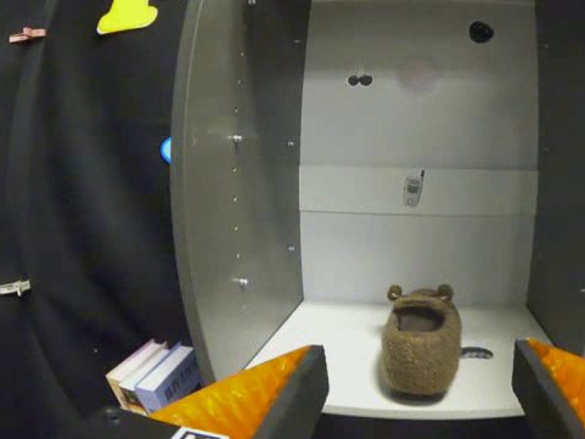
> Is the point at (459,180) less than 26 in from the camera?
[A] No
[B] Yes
[B] Yes
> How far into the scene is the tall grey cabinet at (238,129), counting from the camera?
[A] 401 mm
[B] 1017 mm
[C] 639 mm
[A] 401 mm
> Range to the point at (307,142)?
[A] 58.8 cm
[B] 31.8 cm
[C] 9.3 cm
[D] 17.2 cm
[A] 58.8 cm
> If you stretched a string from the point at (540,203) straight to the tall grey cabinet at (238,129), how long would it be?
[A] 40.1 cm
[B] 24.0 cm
[A] 40.1 cm
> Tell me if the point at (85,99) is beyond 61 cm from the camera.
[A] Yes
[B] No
[A] Yes
